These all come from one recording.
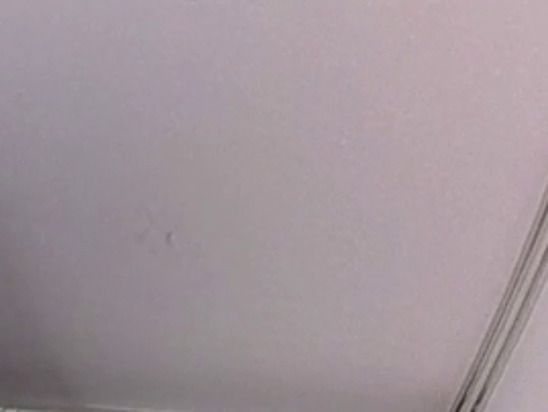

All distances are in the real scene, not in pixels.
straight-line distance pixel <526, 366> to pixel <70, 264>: 22.0 in.
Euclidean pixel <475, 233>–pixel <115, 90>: 17.2 in.
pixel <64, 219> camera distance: 27.6 in.
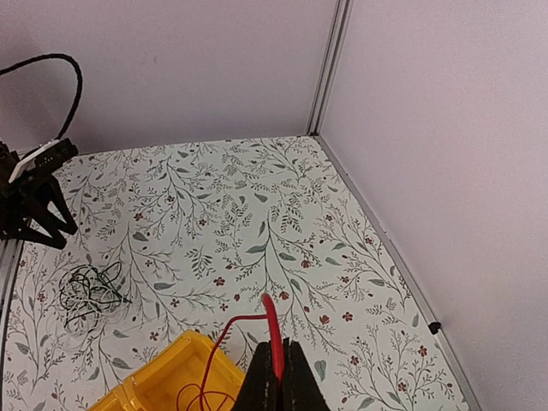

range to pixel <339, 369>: 14.5 in.
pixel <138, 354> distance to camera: 13.4 in.
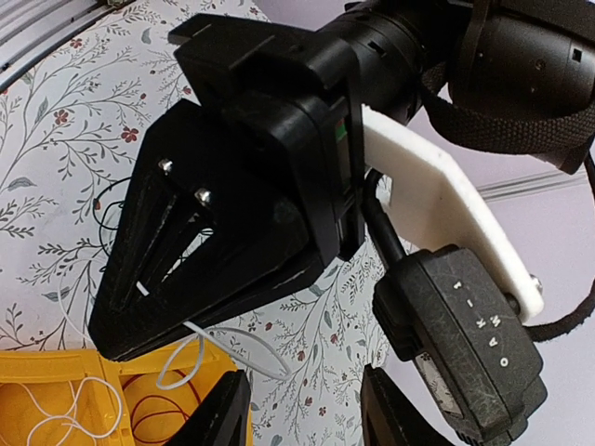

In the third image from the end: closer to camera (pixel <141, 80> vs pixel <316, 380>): Pixel <141, 80>.
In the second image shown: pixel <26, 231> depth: 10.6 in.
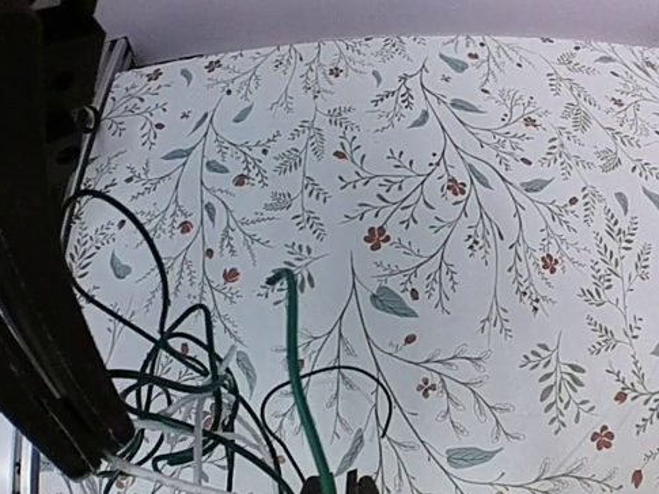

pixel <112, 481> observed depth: 9.8 in.
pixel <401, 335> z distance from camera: 11.4 in.
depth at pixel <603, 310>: 11.2 in.
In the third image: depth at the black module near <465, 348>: 2.2 in.
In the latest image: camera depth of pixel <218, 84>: 16.3 in.
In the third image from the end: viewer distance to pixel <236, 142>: 28.6 in.
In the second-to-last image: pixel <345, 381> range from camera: 18.6 in.
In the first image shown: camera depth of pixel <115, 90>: 25.6 in.
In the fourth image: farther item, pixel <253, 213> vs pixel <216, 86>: Pixel <216, 86>.
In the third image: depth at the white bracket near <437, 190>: 3.0 in.
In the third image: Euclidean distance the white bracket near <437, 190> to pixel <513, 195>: 28.5 in.
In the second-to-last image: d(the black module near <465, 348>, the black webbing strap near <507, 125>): 3.1 in.
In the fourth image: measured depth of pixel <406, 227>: 12.9 in.
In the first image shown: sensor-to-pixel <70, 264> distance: 28.5 in.
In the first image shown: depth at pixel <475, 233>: 31.4 in.
